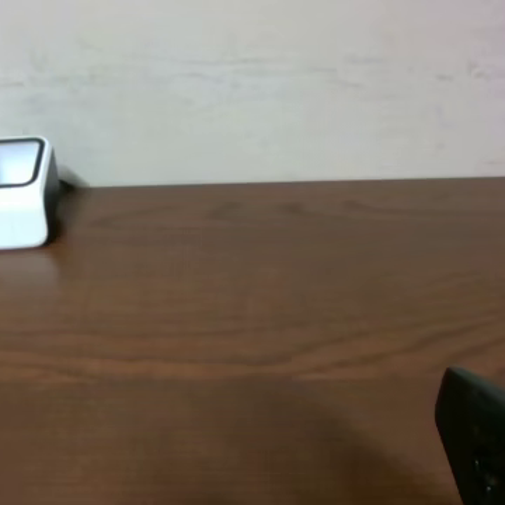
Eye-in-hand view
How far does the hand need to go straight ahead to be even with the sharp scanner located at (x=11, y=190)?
The forward offset of the sharp scanner located at (x=11, y=190) from the gripper's fingertips along the approach axis is 36.6 centimeters.
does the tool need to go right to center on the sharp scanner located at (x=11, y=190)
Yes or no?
no
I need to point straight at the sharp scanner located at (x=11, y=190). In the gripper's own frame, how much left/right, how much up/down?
To center the sharp scanner located at (x=11, y=190) on the tool axis, the gripper moves 18.9 centimeters to the left and 6.2 centimeters down.
